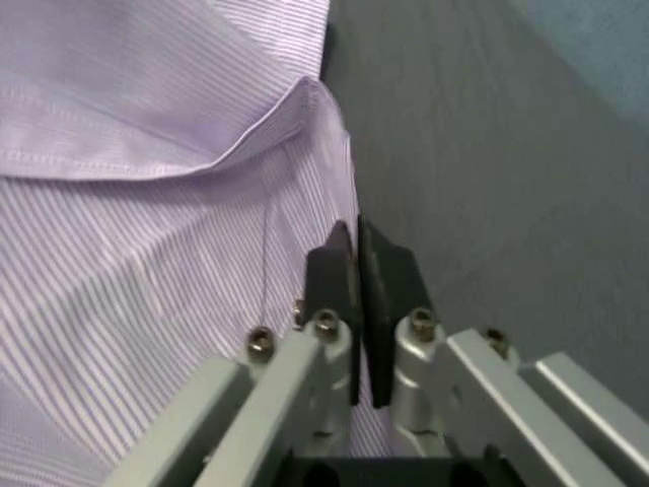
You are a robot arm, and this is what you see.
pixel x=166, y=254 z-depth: 178 millimeters.
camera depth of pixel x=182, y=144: 187 millimeters.
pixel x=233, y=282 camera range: 181 millimeters.
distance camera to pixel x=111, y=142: 181 millimeters.
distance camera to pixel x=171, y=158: 186 millimeters.
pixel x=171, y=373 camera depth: 165 millimeters.
